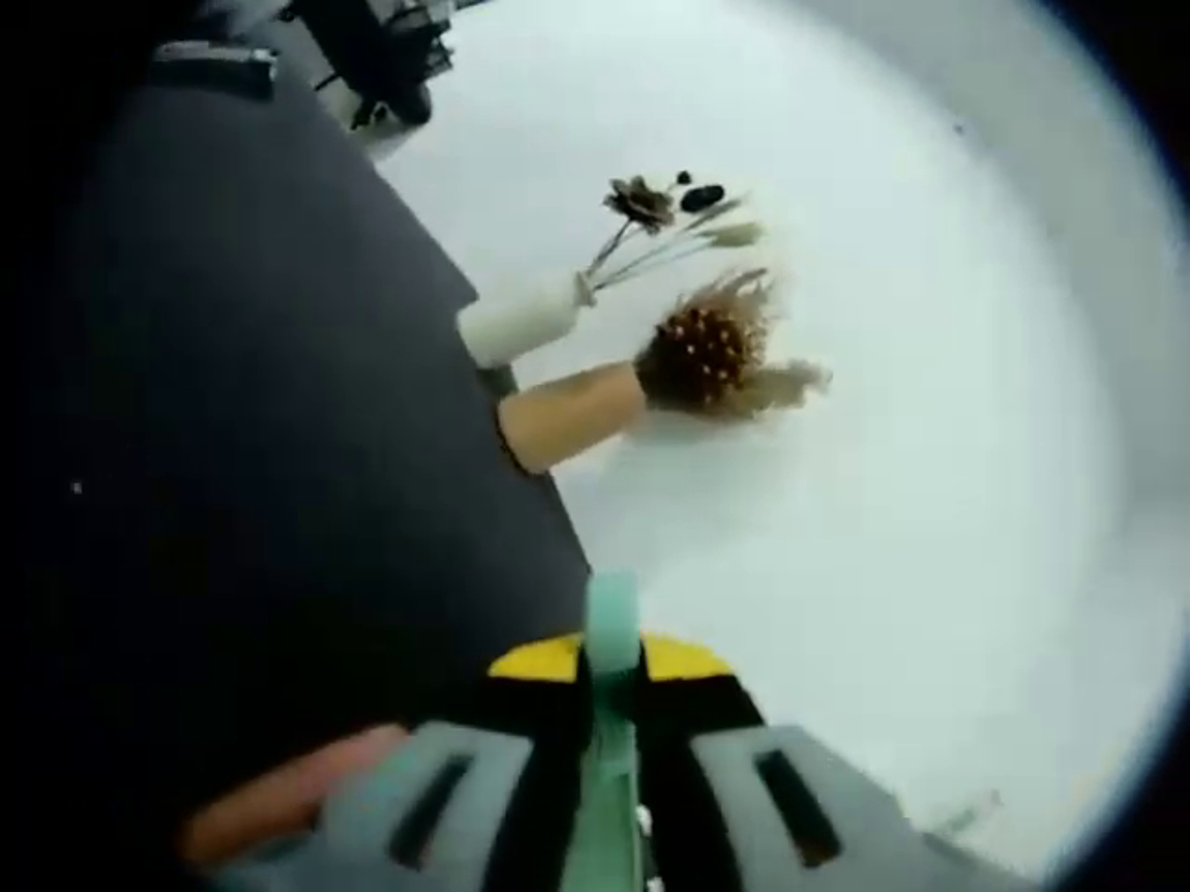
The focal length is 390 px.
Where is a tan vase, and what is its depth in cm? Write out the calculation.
Pixel: (568, 413)
Opposite edges: (558, 380), (591, 446)
Size in pixels = √((591 − 558)² + (446 − 380)²) = 74 px
True size ≈ 7.3 cm
Distance from the camera = focal length × true size ÷ size in pixels = 390 × 7.3 ÷ 74 = 38.5 cm
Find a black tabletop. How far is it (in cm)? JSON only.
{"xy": [279, 465], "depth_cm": 9.4}
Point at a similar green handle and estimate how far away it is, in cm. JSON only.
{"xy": [608, 642], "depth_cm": 9.3}
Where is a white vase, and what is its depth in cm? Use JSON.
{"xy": [517, 320], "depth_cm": 36.1}
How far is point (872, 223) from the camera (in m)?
0.51
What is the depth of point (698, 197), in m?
0.33
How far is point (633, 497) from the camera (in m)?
0.51
